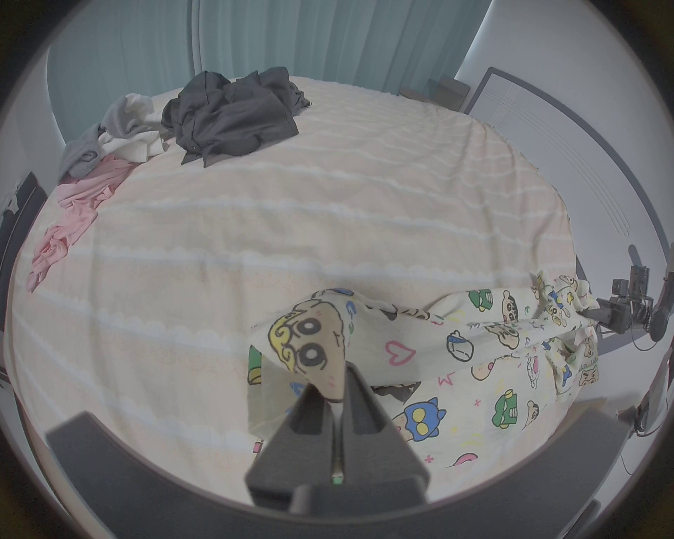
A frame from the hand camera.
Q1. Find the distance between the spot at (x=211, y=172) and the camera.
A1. Around 21.3 cm

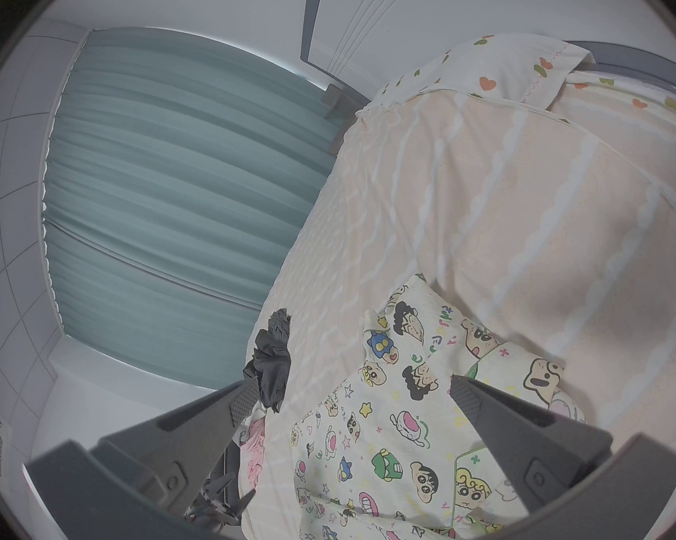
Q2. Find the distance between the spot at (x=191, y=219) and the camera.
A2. Around 130.5 cm

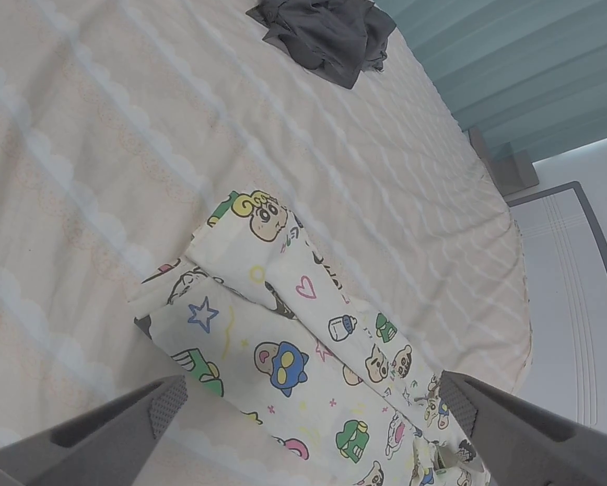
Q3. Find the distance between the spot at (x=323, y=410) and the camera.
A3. Around 23.3 cm

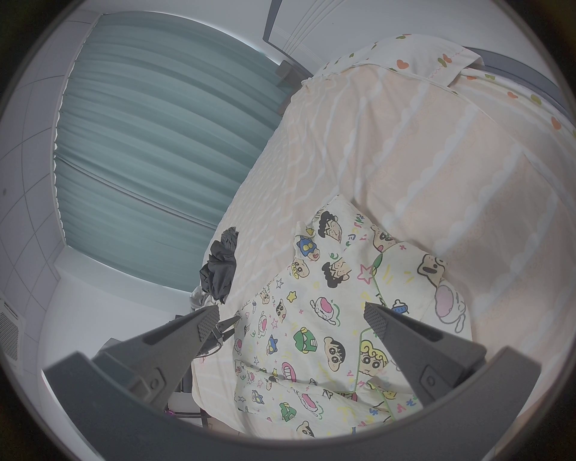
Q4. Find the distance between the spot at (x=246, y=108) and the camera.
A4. Around 110.8 cm

